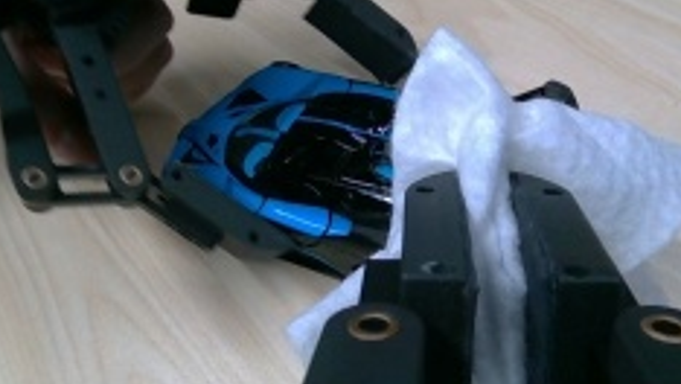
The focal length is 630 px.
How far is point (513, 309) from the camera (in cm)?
9.0
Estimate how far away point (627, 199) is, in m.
0.117
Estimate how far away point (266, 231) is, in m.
0.190
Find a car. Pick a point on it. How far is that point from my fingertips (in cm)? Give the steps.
Where the fingertips would meet: at (467, 226), depth: about 11.2 cm
Car: at (283, 146), depth: about 20.7 cm
Ahead = object depth - fingertip depth = 20.7 - 11.2 = 9.5 cm
Right of the fingertips: about -5.2 cm
Down from the fingertips: about -1.9 cm
Distance = sqrt(ahead^2 + right^2 + down^2) = sqrt(9.5^2 + (-5.2)^2 + (-1.9)^2) = 11.0 cm
